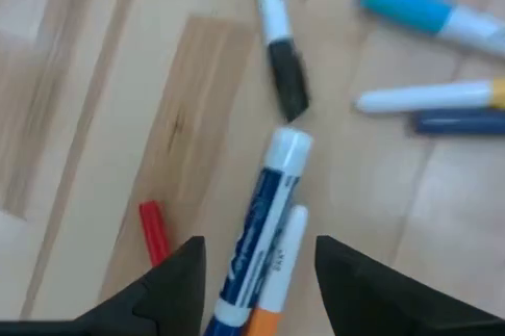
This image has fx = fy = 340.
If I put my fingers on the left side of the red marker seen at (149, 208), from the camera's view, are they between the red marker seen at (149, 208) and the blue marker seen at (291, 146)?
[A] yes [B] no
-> B
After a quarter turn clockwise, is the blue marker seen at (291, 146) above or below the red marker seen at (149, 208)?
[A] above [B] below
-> B
